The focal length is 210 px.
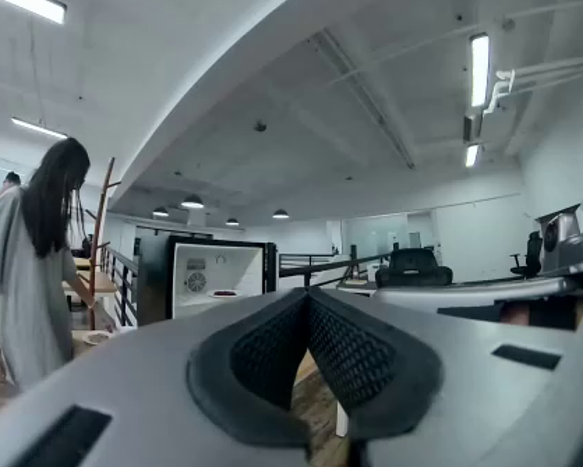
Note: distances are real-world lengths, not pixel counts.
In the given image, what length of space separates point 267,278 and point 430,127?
14.086ft

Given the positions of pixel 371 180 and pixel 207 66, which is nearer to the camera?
pixel 207 66

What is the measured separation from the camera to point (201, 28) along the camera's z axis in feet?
4.510

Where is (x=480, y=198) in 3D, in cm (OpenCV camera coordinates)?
(484.3, -66.7, 423.3)

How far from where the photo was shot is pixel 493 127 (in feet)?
8.216

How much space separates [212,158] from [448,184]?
602.3 centimetres

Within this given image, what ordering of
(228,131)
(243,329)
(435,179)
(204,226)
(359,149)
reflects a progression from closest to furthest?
(243,329)
(228,131)
(359,149)
(435,179)
(204,226)

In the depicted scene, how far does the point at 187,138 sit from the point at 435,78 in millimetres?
4463

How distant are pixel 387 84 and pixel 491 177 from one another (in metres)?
4.243

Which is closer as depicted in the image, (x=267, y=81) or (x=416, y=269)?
(x=416, y=269)

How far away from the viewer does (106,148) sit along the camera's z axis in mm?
3424

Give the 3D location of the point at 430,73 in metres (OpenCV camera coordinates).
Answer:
(1.925, -2.108, 1.994)

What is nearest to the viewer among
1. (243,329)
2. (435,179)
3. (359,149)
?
(243,329)

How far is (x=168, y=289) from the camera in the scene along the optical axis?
1.949ft

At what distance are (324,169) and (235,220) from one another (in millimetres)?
3286

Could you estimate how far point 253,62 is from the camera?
2.819 ft

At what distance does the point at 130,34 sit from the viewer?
129.5 cm

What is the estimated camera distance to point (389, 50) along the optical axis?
1754mm

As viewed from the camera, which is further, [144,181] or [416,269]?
[144,181]

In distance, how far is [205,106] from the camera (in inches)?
48.73

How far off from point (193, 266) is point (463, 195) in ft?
20.220

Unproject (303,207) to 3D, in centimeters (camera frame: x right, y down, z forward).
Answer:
(34.9, -77.6, 617.1)

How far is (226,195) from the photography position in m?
6.010
